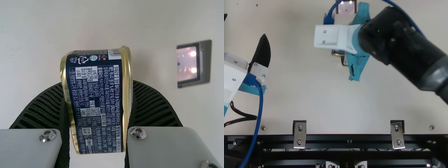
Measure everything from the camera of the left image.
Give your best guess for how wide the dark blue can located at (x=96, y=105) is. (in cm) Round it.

From the image, the width of the dark blue can located at (x=96, y=105) is estimated at 4 cm.

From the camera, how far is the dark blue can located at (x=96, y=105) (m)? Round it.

The estimated depth of the dark blue can located at (x=96, y=105) from the camera is 0.09 m.

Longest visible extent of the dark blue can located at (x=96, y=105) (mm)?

The estimate for the length of the dark blue can located at (x=96, y=105) is 79 mm.

